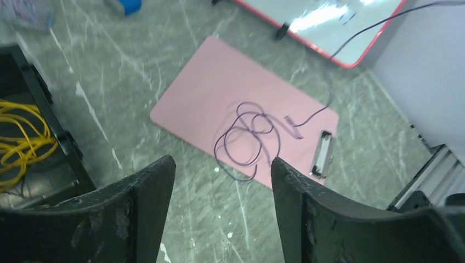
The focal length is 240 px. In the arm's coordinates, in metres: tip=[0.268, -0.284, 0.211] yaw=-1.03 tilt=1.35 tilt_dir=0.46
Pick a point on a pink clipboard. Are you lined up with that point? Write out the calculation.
Pink clipboard: at (221, 80)
Where the gripper would land if lowered straight down: (177, 205)
Error right in the image ≈ 0.053 m
Error up in the image ≈ 0.219 m
Image right, in the arm's axes = (cos(yaw), sin(yaw)) = (cos(-1.03), sin(-1.03)) = (0.515, -0.857)
Image up, in the arm's axes = (-sin(yaw), cos(yaw)) = (0.857, 0.515)
Move = error right · image right + error up · image up = 0.053 · (0.515, -0.857) + 0.219 · (0.857, 0.515) = (0.215, 0.067) m
New position = tip + move = (0.268, -0.284) + (0.215, 0.067) = (0.483, -0.217) m
Distance to move = √(0.215² + 0.067²) = 0.225 m
Lined up (within 0.02 m)? 0.225 ≥ 0.02, so no
